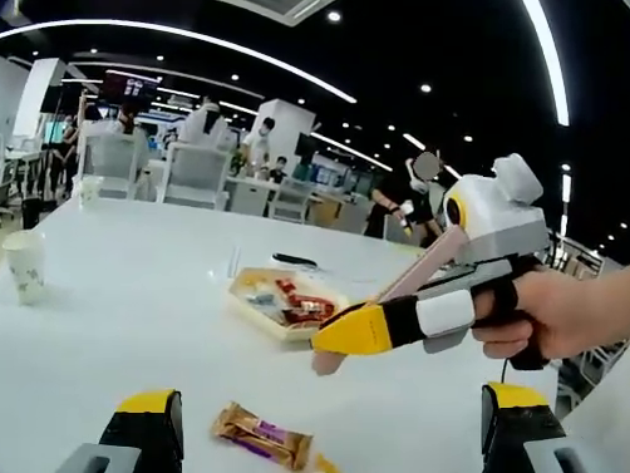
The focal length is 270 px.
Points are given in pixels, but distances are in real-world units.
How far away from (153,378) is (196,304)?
163 millimetres

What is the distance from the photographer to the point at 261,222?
103.6cm

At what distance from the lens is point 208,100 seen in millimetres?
1954

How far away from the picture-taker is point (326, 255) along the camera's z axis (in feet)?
2.786

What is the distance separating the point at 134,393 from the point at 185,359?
0.078 metres

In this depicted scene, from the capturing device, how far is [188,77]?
4424mm

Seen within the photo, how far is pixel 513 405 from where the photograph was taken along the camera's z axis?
62 mm

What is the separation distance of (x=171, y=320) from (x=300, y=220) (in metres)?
3.133

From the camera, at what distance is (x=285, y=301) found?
0.427 m

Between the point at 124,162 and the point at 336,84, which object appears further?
the point at 336,84

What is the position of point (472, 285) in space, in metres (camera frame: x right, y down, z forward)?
(0.092, 0.026, 0.134)

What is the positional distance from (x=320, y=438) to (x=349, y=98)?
4728 millimetres

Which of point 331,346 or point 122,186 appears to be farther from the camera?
point 122,186

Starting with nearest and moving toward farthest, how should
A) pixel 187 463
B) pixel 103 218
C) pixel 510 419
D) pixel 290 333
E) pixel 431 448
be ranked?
pixel 510 419
pixel 187 463
pixel 431 448
pixel 290 333
pixel 103 218

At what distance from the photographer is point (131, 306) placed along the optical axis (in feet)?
0.960

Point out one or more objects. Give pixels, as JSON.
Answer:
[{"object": "tray", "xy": [276, 314]}, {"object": "paper cup", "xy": [24, 264]}]

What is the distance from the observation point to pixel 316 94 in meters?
5.036

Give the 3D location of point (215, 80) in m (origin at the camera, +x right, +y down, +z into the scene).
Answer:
(-2.090, -3.305, 4.614)
